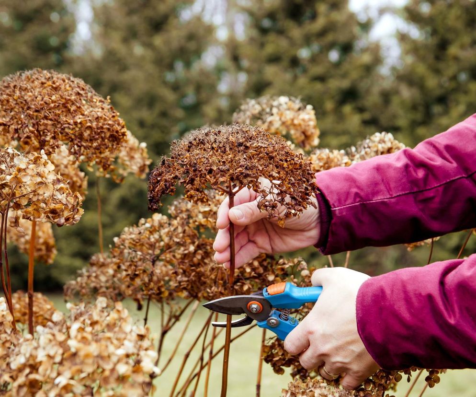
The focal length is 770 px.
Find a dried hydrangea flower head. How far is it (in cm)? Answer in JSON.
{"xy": [235, 169], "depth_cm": 65.3}
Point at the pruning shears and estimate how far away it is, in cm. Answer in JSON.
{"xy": [266, 307], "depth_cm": 73.1}
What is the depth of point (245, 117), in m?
0.99
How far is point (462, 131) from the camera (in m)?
0.83
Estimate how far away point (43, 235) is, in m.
0.94
